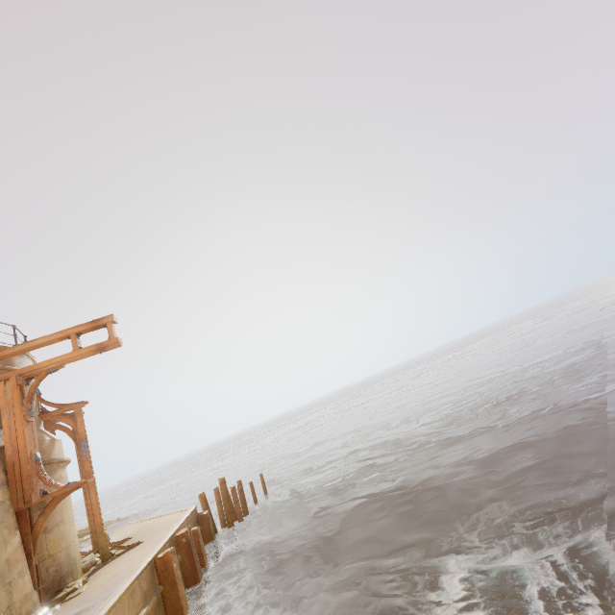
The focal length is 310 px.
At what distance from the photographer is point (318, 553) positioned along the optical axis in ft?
32.3

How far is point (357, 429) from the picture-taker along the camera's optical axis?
1233 inches

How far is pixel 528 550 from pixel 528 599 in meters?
1.32

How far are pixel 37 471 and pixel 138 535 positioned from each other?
5423mm

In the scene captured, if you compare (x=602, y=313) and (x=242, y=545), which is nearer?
(x=242, y=545)

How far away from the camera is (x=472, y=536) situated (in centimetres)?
753

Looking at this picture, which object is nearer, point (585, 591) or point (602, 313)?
point (585, 591)

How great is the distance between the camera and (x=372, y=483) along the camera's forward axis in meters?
14.0

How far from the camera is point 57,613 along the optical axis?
6.68 meters

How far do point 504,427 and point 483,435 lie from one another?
101 cm

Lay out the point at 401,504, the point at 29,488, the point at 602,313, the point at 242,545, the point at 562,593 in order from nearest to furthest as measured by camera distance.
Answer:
1. the point at 562,593
2. the point at 29,488
3. the point at 401,504
4. the point at 242,545
5. the point at 602,313

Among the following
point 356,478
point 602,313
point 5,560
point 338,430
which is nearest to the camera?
point 5,560

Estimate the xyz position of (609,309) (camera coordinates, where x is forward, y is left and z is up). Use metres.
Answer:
(41.12, -40.42, -0.32)

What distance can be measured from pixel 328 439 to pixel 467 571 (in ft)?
90.5

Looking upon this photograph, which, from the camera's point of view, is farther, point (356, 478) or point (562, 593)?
point (356, 478)

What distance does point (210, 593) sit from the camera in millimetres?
9734

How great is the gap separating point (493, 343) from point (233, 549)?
74583mm

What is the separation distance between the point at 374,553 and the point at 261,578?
399 cm

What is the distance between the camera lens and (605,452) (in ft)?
28.5

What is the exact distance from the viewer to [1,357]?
8.70 meters

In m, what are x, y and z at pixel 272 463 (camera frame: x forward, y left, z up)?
(32.53, 3.71, -16.52)

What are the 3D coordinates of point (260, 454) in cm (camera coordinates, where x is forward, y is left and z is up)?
(4681, 710, -2231)

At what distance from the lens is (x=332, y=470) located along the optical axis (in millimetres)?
19344
